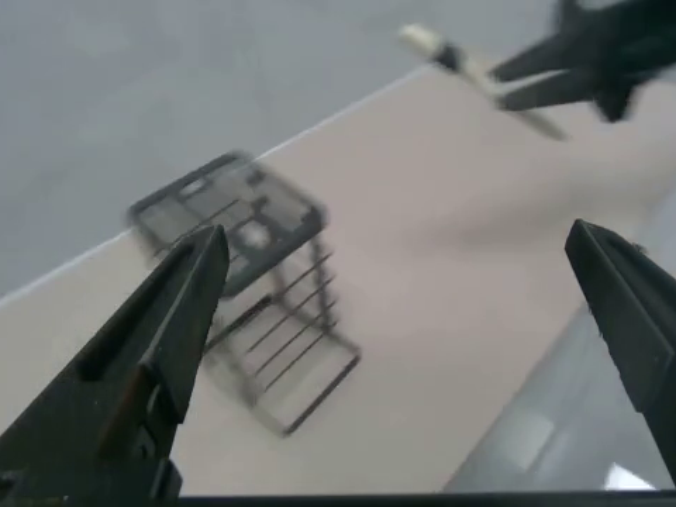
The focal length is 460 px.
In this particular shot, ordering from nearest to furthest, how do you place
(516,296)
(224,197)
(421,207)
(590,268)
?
(590,268) < (224,197) < (516,296) < (421,207)

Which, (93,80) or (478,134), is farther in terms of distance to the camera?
(478,134)

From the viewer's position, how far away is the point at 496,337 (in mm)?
514

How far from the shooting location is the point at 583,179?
0.734 metres

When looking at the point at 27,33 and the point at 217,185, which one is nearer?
the point at 217,185

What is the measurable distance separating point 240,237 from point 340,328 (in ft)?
0.759

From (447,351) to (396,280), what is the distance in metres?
0.127

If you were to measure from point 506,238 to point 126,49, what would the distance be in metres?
0.587

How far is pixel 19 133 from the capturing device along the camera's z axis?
1.972ft

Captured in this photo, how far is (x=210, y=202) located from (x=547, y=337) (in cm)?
38.5

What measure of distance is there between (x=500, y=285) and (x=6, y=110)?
644 millimetres

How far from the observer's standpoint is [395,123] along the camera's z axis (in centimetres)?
94.9

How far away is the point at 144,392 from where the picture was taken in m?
0.084

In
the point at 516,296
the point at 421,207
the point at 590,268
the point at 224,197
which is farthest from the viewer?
the point at 421,207

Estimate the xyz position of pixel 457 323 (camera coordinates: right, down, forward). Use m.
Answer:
(0.140, 0.083, 0.536)

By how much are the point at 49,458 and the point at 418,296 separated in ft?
1.726

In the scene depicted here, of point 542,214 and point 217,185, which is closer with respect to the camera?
point 217,185

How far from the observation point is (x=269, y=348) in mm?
536

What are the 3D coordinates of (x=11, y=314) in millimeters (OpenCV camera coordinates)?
(-444, 84, 651)

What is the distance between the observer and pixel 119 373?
8.3 centimetres

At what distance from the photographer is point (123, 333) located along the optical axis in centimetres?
9.2

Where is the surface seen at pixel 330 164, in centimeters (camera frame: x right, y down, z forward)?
(-1.3, -16.2, 85.2)

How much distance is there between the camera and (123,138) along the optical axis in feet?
2.284
